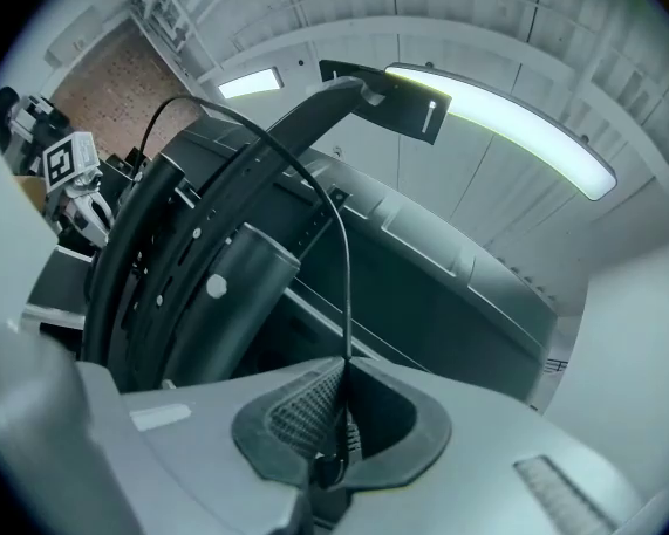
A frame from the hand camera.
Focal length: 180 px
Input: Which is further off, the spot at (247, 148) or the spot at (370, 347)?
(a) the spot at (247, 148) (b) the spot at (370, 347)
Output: a
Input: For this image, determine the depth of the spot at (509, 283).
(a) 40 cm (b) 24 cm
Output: b
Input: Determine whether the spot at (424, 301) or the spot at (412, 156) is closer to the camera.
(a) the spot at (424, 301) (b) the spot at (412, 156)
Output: a
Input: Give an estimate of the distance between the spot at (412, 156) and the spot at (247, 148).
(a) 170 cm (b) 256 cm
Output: a
